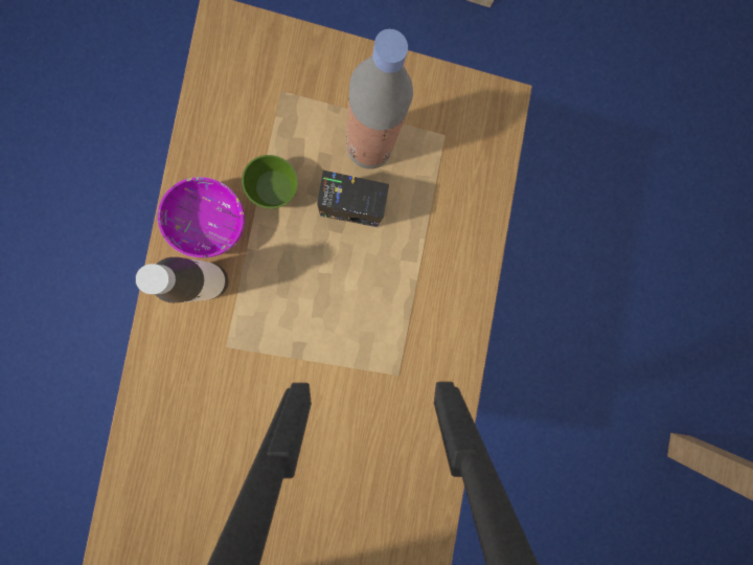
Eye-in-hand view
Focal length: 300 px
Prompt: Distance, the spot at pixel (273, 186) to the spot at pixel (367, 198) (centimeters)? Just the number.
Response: 14.8

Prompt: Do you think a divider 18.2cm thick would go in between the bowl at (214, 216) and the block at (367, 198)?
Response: No

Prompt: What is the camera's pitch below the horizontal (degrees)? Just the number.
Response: 83

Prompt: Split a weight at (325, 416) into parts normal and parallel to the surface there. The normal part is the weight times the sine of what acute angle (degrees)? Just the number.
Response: 90

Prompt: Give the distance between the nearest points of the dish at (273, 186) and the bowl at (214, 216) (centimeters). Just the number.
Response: 1.1

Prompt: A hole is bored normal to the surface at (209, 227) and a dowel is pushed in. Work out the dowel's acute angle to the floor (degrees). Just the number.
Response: 90

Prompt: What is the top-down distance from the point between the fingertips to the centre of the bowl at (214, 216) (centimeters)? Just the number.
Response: 23.4

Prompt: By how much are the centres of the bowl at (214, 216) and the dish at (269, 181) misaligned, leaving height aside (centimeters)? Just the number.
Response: 10.1

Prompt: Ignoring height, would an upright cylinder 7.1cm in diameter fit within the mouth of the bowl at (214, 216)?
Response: Yes

